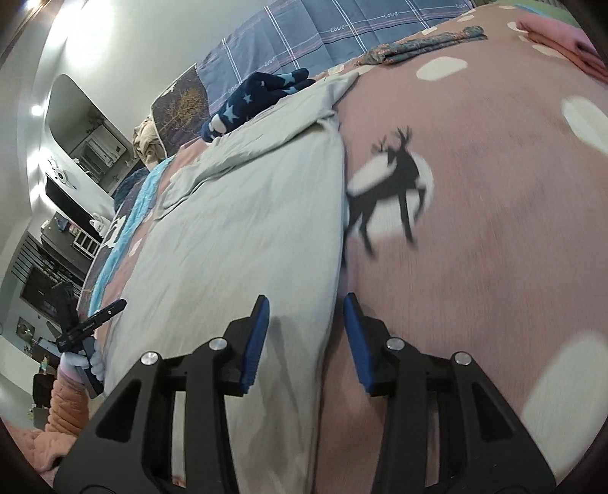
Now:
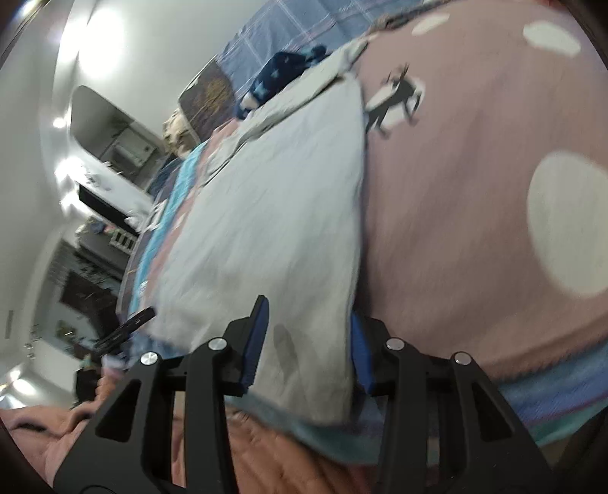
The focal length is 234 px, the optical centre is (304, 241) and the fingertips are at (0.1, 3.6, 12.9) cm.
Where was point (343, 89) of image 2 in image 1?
[322, 145]
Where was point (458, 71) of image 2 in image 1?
[481, 162]
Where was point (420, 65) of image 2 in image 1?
[426, 135]
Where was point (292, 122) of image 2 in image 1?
[257, 172]
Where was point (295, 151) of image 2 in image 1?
[257, 216]
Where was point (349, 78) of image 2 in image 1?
[330, 130]
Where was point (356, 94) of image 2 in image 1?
[337, 158]
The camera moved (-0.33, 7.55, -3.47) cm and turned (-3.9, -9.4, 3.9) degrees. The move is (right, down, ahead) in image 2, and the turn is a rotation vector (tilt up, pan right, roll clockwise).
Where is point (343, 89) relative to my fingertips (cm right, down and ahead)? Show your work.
In image 1: (322, 145)
Lens distortion: too large to triangulate
Depth by eye: about 22.4 cm
Right of the camera: about 4.5 cm
Down from the camera: about -17.4 cm
From the fingertips = (right, down, depth) - fingertips = (4.5, -17.4, 22.4) - (0.1, 3.6, 12.9) = (4.4, -21.0, 9.5) cm
If I closed now, would that point be between the fingertips? no
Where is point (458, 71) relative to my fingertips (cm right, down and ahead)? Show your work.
In image 1: (481, 162)
Lens distortion: too large to triangulate
Depth by eye: about 12.1 cm
Right of the camera: about 12.7 cm
Down from the camera: about -14.0 cm
From the fingertips = (right, down, depth) - fingertips = (12.7, -14.0, 12.1) - (0.1, 3.6, 12.9) = (12.6, -17.6, -0.8) cm
If I closed now, would that point be between the fingertips? no
